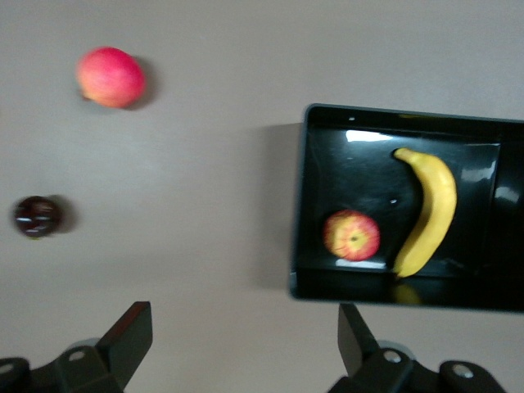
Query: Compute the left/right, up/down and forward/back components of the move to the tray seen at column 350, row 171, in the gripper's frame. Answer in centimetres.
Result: 13.8 centimetres to the right, 7.7 centimetres up and 32.1 centimetres forward
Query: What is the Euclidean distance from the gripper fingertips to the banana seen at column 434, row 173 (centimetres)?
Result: 38.8 centimetres
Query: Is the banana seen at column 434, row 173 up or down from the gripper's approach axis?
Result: Up
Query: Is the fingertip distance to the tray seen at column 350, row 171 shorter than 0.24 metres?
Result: Nope
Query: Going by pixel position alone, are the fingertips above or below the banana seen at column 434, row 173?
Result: Below
